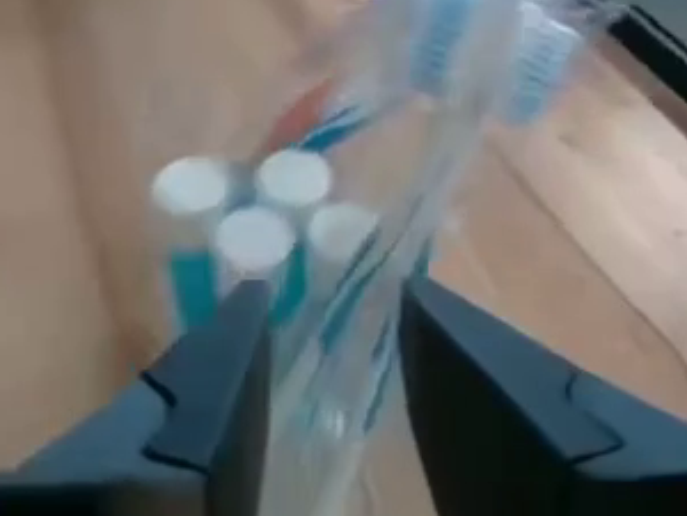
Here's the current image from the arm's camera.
In three-dimensional space, how far apart are point (246, 443) and point (88, 450), in cm? No need to be exact. Leave out the unit. Answer: 2
Is point (504, 200) or point (19, 294) the nearer one? Answer: point (19, 294)
Work out whether point (88, 450) or point (557, 283) is the more distant one. Answer: point (557, 283)
What's the distance between point (504, 200) and point (498, 480), in cm? No need to be exact. Leave out the unit. Answer: 31
